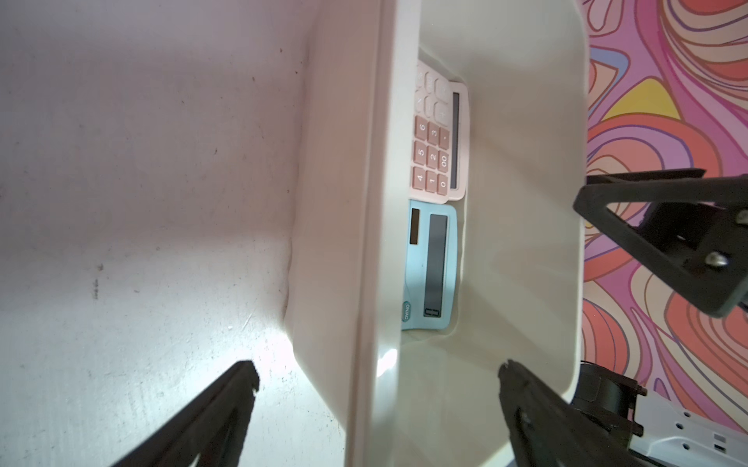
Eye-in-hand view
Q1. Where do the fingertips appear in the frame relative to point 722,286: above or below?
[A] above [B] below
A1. [B] below

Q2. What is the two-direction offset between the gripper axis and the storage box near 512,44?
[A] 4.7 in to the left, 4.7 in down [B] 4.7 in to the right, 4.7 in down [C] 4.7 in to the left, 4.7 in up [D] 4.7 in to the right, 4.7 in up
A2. [D] 4.7 in to the right, 4.7 in up

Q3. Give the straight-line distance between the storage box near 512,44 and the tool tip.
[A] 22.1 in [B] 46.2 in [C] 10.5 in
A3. [C] 10.5 in

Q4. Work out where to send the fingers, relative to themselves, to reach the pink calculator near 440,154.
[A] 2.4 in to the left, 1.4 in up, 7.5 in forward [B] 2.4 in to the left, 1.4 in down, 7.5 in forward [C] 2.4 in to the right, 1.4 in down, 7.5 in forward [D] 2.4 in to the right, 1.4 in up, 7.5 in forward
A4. [D] 2.4 in to the right, 1.4 in up, 7.5 in forward

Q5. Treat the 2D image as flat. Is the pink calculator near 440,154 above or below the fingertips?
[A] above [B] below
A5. [A] above

